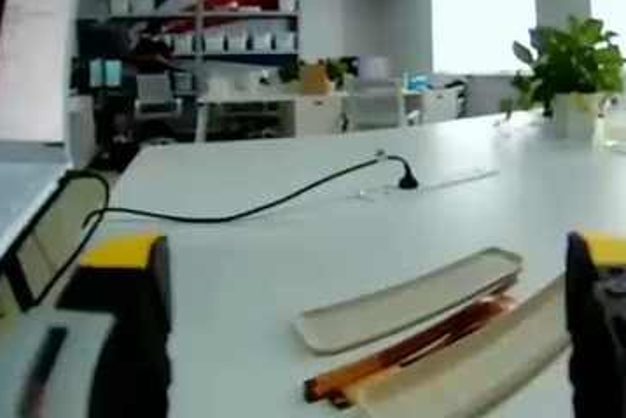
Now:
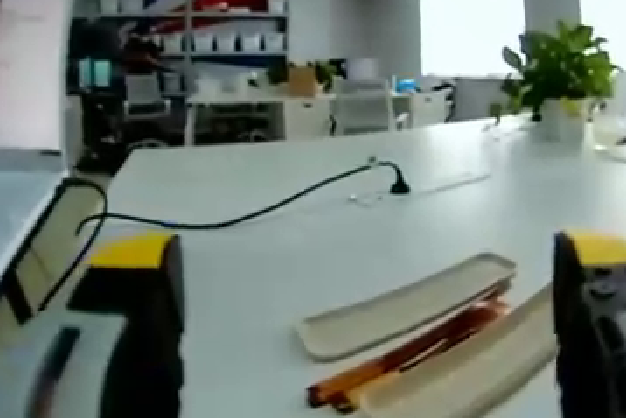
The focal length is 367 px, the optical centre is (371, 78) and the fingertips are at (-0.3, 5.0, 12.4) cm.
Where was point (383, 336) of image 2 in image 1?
[385, 331]
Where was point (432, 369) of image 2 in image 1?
[434, 365]
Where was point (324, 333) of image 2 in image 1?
[323, 326]
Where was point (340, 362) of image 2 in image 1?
[339, 356]
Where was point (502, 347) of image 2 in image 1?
[506, 343]
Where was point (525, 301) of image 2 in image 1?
[531, 296]
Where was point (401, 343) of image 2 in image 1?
[403, 338]
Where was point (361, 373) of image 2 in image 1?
[360, 368]
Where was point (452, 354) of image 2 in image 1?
[454, 349]
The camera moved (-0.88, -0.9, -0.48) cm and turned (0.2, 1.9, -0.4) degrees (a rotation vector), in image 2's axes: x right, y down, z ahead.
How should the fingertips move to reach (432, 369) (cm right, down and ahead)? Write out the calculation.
Same point in image 1: (434, 365)
Lens distortion: too large to triangulate
Depth by eye ≈ 19.7 cm
Right of the camera ≈ 4.4 cm
Down from the camera ≈ 20.8 cm
From the fingertips = (right, down, depth) - fingertips = (4.4, 20.8, 19.7) - (-0.3, 5.0, 12.4) = (4.7, 15.8, 7.3) cm
Is that point where the fingertips would close? no
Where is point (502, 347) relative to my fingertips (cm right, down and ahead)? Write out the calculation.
Same point in image 1: (506, 343)
Lens distortion: too large to triangulate
Depth by eye ≈ 22.1 cm
Right of the camera ≈ 10.5 cm
Down from the camera ≈ 21.6 cm
From the fingertips = (right, down, depth) - fingertips = (10.5, 21.6, 22.1) - (-0.3, 5.0, 12.4) = (10.8, 16.6, 9.7) cm
Is that point where the fingertips would close? no
